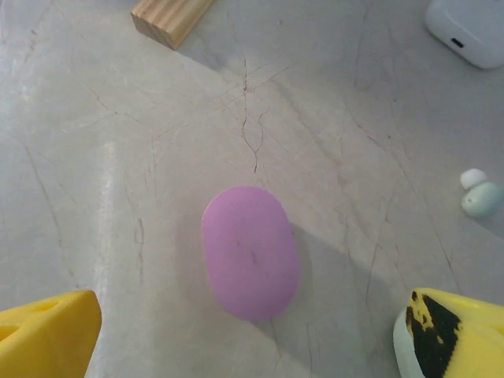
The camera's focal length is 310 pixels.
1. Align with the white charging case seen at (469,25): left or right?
Right, as far as I can tell.
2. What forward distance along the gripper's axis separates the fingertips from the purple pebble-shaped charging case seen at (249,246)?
4.9 centimeters in the pointing direction.
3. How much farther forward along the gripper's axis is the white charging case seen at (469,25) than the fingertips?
It's 14.1 centimeters.
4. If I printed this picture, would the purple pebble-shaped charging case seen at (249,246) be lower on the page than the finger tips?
No.
